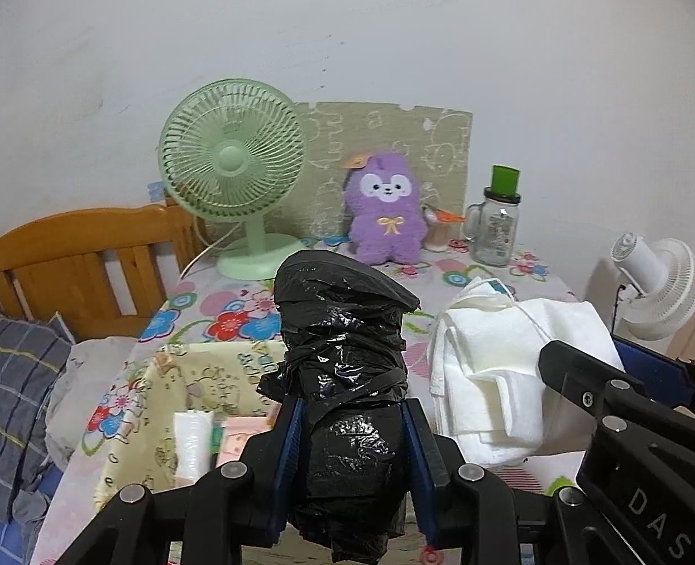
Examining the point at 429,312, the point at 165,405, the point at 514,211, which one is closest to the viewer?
the point at 165,405

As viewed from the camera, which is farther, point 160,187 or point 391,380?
point 160,187

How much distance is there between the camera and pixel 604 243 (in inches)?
29.79

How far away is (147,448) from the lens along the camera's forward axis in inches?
7.56

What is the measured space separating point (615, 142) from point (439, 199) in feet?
1.716

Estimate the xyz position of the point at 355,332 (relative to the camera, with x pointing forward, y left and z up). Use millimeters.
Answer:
(120, -3, -18)

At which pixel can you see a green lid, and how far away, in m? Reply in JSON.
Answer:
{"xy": [505, 181], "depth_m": 0.549}

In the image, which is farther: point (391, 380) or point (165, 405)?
point (165, 405)

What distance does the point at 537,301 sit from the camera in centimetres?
13.8

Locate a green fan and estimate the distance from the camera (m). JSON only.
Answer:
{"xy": [234, 173], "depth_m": 0.435}

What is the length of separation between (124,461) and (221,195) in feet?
1.236

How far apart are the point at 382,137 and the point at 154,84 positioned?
490 millimetres

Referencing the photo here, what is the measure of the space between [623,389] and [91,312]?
103.1cm

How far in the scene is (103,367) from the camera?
472 mm

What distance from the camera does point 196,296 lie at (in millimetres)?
517

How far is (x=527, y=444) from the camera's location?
0.375ft

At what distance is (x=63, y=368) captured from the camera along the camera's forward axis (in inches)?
23.75

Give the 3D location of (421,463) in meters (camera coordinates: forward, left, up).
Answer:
(0.079, -0.019, -0.047)

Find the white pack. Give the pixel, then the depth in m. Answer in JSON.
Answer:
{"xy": [490, 363], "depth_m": 0.131}

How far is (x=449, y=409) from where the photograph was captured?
0.422 ft

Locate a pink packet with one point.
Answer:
(242, 439)

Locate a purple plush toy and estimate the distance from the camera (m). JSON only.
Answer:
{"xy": [387, 207], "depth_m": 0.588}

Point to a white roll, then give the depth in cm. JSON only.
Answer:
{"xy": [193, 444], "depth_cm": 23.2}
